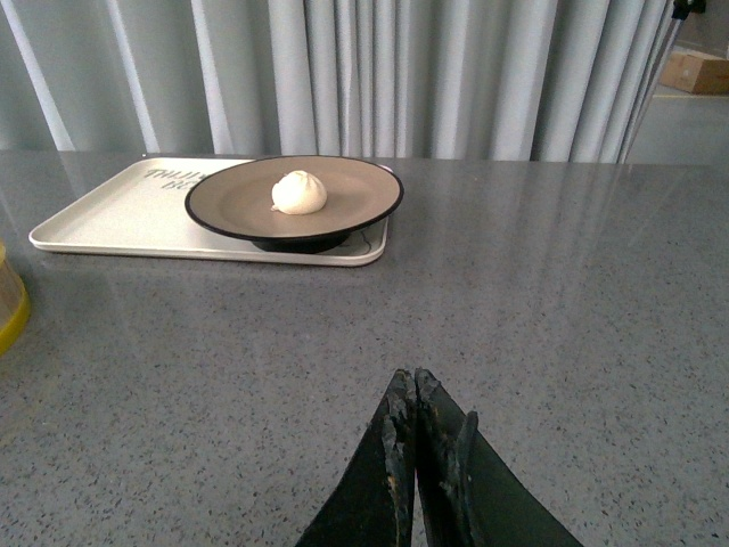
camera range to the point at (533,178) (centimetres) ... 65.4
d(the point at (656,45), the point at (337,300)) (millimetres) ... 585
